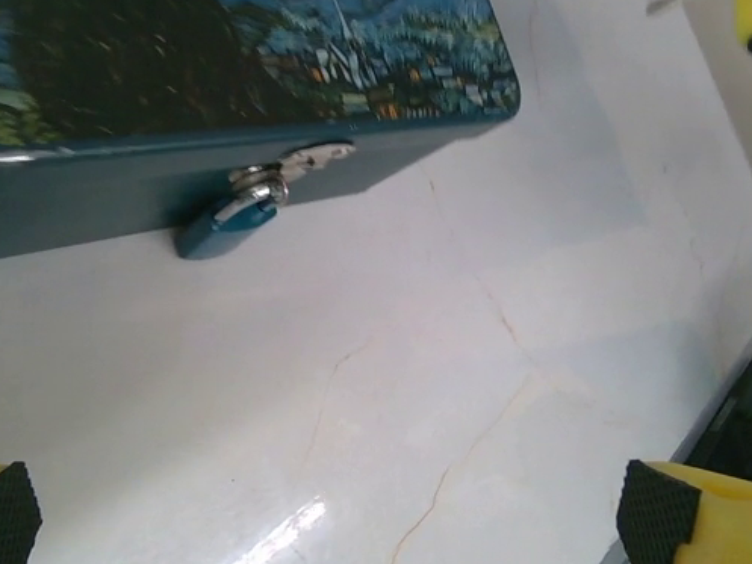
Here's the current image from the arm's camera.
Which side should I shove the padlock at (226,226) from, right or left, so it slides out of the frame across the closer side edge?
right

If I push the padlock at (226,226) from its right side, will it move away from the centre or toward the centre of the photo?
away from the centre

